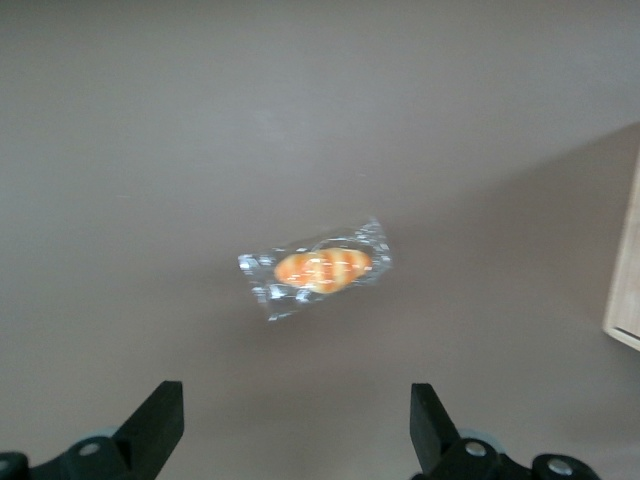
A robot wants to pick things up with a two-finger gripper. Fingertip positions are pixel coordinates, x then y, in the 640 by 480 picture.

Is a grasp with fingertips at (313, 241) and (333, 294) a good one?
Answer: Yes

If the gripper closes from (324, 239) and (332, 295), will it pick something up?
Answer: Yes

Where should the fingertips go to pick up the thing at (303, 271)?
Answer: [[321, 239], [330, 296]]

